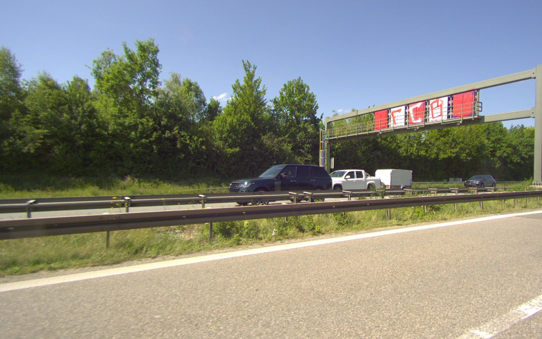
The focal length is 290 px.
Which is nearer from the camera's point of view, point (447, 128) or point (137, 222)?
point (137, 222)

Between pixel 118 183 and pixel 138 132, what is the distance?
195 inches

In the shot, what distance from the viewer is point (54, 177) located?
24.0 m

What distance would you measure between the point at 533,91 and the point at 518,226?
15.8m

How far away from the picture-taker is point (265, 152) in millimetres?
33618

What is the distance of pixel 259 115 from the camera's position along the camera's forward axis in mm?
44017

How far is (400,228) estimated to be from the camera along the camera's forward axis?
296 inches

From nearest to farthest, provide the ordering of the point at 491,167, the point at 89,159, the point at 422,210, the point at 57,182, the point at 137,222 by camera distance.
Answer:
1. the point at 137,222
2. the point at 422,210
3. the point at 57,182
4. the point at 89,159
5. the point at 491,167

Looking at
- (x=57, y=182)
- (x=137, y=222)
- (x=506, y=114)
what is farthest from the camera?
(x=57, y=182)

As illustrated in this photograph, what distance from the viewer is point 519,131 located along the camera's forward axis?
2536 inches

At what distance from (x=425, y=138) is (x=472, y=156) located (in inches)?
641

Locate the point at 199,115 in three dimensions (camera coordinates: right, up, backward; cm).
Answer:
(-1036, 752, -4221)

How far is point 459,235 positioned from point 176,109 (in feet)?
89.9

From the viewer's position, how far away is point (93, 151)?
25.5 meters

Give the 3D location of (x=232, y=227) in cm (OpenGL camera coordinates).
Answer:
(-94, -135, -701)

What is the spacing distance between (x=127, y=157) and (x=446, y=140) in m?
50.2

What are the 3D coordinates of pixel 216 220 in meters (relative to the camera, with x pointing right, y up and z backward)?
(-1.30, -1.17, -6.90)

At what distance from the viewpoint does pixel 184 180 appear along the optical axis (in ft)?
92.9

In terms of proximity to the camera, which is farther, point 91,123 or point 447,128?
point 447,128

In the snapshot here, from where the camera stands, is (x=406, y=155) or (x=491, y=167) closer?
(x=406, y=155)

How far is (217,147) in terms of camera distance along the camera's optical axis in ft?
99.2

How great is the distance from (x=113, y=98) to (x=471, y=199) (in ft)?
97.5

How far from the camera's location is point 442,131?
52.2 meters
